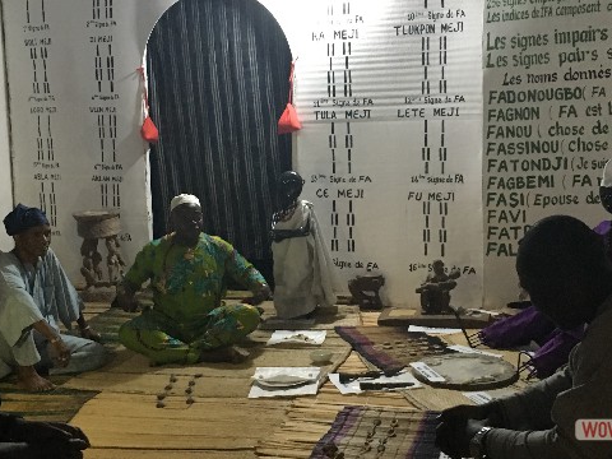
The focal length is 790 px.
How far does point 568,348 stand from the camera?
13.7 feet

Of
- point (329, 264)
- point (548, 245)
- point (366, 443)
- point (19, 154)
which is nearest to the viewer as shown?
point (548, 245)

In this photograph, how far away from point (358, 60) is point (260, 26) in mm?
883

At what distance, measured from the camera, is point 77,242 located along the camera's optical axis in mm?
7090

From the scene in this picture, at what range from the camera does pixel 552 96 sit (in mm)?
5554

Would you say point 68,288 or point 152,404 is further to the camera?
point 68,288

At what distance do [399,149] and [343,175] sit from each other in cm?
49

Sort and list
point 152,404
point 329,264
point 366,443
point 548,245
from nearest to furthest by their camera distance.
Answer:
point 548,245, point 366,443, point 152,404, point 329,264

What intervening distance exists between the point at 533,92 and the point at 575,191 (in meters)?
0.76

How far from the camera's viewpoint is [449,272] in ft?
20.0

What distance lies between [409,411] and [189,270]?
1819mm

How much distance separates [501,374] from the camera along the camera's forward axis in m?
4.15

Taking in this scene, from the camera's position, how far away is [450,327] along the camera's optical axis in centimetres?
552

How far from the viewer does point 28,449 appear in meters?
2.46

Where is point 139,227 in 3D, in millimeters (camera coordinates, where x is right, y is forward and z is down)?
(-1455, 6910, -17)

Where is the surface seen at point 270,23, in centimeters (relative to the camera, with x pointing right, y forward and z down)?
(-28, 637, -165)

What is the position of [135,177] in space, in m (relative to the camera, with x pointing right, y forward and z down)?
(-1.48, 6.86, -0.45)

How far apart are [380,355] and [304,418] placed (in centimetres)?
113

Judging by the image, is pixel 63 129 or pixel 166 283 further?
pixel 63 129

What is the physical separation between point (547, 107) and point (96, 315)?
3710mm

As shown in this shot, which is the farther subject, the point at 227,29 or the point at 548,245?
the point at 227,29

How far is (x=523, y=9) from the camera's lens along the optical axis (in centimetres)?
550

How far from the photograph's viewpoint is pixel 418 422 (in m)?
3.71
